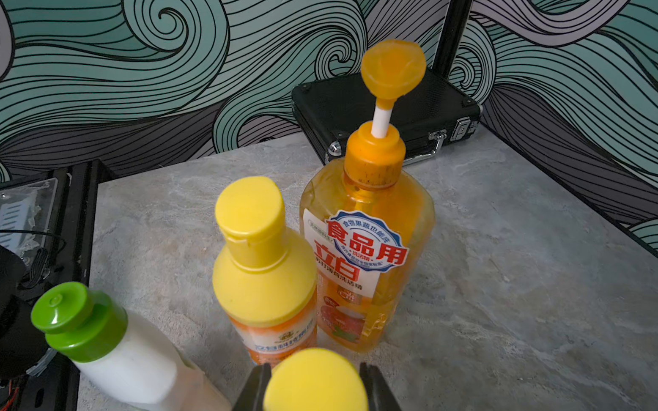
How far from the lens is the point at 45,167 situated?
456mm

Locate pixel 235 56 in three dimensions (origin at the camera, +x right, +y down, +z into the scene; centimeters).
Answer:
(-16.0, -23.4, 48.7)

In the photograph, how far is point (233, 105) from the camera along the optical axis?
533mm

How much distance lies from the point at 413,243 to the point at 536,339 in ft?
0.85

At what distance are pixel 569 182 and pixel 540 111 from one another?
0.13 m

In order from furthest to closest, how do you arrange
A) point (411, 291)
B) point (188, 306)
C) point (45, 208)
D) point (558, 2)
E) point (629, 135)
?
point (558, 2), point (629, 135), point (45, 208), point (411, 291), point (188, 306)

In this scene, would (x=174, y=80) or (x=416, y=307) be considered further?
(x=174, y=80)

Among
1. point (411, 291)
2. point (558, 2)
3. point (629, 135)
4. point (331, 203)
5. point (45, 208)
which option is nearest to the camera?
point (331, 203)

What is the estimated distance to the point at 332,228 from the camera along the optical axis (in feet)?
0.60

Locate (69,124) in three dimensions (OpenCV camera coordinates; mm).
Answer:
(-415, -120, 437)

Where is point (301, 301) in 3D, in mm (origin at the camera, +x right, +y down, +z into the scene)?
(-13, 43, 134)

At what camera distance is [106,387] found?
14.2 centimetres

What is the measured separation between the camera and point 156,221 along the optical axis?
0.40 meters

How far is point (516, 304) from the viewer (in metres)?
0.35

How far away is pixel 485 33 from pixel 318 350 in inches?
27.44

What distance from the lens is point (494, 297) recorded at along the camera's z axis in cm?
35.8

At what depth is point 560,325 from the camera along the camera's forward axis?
33.9 centimetres

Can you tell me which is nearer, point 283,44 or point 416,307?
point 416,307

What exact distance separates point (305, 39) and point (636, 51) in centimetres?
47.3

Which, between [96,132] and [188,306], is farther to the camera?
[96,132]

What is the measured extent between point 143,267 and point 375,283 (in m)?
0.31

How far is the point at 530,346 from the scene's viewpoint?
12.62 inches

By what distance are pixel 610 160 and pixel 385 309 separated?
1.535ft
